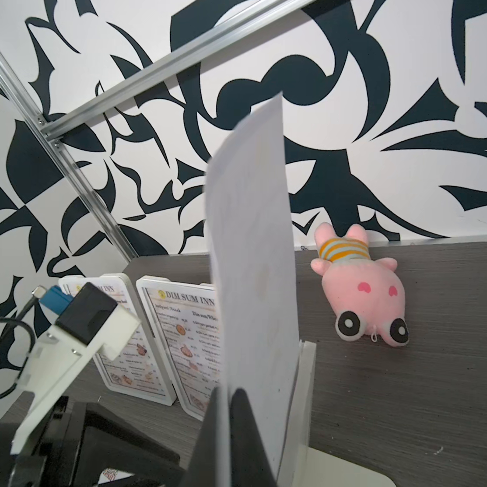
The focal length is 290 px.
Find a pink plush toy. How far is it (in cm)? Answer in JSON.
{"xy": [361, 283], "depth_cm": 39.6}
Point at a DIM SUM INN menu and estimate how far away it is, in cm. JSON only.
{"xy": [180, 306], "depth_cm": 34.3}
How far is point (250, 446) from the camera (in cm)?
6.8
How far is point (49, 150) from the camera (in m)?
0.78
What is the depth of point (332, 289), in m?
0.42
